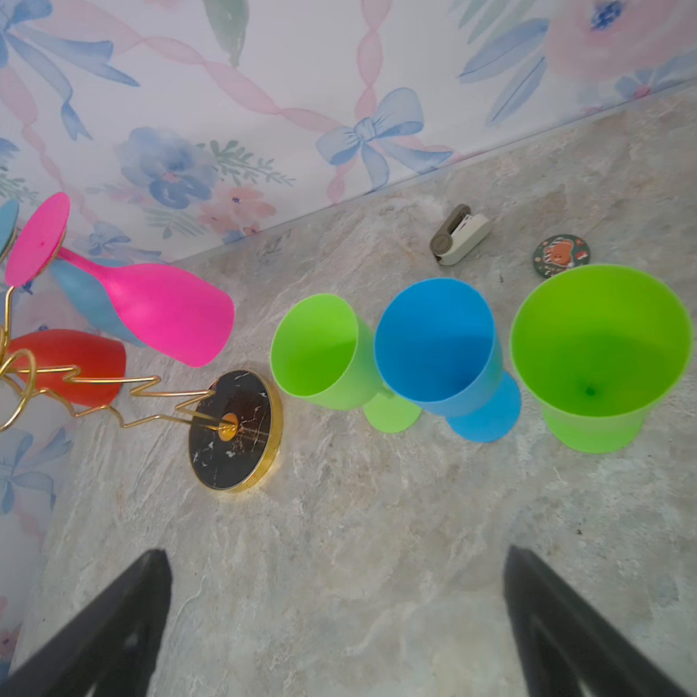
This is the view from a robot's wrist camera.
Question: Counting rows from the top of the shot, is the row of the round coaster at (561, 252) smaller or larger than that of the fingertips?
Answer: The row number is smaller for the round coaster at (561, 252).

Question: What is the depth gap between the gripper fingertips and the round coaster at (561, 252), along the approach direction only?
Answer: Still 12.8 in.

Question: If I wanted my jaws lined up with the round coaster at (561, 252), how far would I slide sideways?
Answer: It's 9.1 in right.

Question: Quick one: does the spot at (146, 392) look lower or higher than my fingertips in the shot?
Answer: The spot at (146, 392) is higher in the shot.

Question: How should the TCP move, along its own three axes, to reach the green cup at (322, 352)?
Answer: Shift 0.4 in left, 3.0 in down and 10.2 in forward.

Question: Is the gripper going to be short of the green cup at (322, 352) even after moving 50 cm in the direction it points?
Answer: no

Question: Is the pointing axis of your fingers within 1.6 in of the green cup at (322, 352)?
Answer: no

